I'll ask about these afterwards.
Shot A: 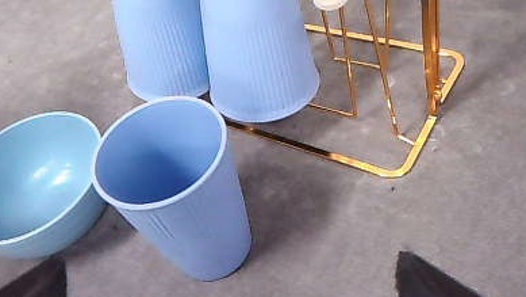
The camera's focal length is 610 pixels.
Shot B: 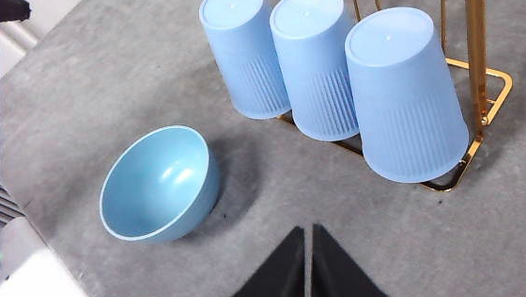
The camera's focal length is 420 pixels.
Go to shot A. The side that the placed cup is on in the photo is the left.
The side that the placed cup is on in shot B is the right.
